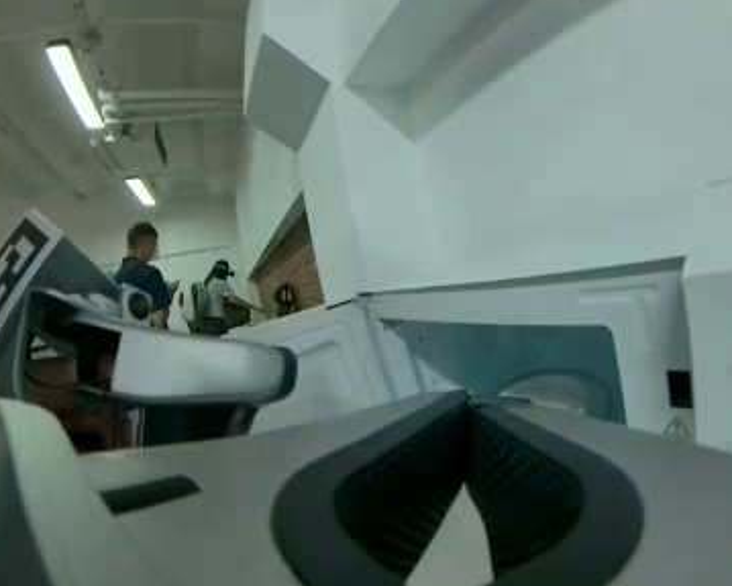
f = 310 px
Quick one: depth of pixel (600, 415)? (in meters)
Around 0.276 meters.

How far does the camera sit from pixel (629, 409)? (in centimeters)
It's 12.1 centimeters away.

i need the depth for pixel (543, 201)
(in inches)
Roughly 15.9 inches from the viewpoint.

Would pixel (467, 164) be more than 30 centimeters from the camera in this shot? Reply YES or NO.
YES.

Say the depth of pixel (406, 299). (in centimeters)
29.1 centimeters, roughly.

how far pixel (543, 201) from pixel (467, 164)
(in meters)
That's roughly 0.185 meters.

